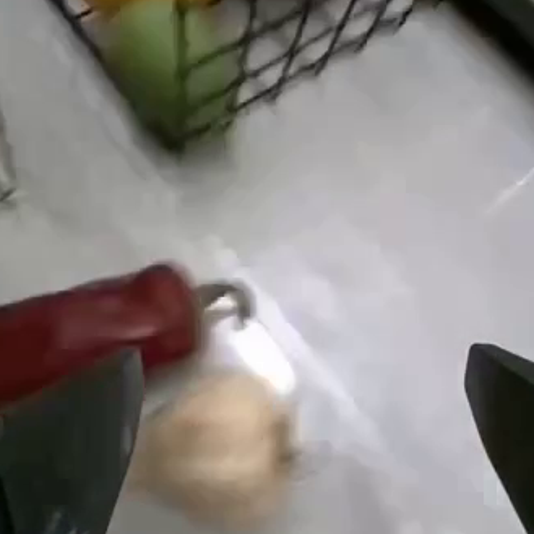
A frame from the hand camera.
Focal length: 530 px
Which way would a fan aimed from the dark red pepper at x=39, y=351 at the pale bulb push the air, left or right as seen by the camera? Right
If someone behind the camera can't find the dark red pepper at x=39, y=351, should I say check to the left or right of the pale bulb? Left
